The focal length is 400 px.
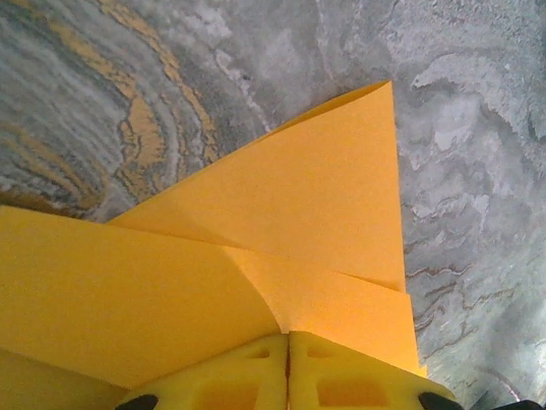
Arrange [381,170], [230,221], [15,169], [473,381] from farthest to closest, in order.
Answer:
1. [473,381]
2. [381,170]
3. [230,221]
4. [15,169]

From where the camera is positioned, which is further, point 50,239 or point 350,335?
point 350,335

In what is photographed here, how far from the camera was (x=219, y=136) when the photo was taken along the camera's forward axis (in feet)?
0.218

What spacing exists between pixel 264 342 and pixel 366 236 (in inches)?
1.38

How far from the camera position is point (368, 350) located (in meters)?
0.111

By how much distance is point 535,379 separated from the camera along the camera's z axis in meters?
0.310

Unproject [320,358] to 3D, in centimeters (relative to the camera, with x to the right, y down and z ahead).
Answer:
(0.9, 2.9, 7.5)

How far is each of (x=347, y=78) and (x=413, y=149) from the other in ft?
0.110

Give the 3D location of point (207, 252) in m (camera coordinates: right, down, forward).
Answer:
(-0.011, 0.008, 0.070)

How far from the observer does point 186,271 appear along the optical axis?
68mm

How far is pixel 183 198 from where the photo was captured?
2.55 inches

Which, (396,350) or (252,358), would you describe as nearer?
(252,358)

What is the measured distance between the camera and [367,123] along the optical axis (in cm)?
8.7

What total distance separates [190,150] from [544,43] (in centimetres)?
14.0

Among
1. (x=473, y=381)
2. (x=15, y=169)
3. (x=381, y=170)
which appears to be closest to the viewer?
(x=15, y=169)

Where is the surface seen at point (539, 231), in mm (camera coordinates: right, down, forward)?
(136, 14, 200)

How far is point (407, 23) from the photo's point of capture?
0.289 ft

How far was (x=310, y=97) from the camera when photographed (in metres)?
0.077

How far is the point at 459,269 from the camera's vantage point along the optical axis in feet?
0.481

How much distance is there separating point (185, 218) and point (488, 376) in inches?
8.80

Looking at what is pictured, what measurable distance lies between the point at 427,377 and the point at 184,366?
4.83 inches

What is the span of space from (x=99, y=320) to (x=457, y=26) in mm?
105

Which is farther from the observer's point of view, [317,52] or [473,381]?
[473,381]
